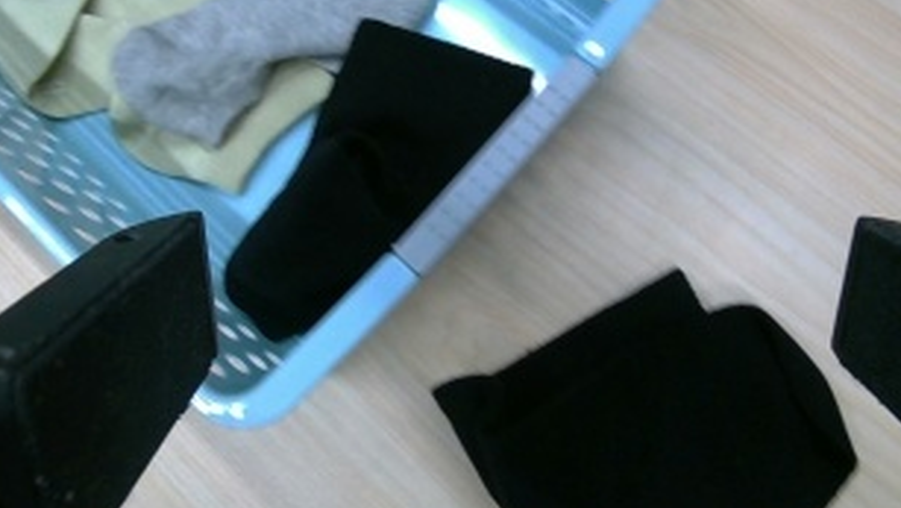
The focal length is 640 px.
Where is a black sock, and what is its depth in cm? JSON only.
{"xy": [427, 95], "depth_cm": 25.3}
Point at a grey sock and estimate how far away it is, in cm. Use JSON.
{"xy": [192, 60], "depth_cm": 25.7}
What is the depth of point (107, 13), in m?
0.291
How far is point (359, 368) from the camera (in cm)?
25.1
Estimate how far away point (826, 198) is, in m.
0.257
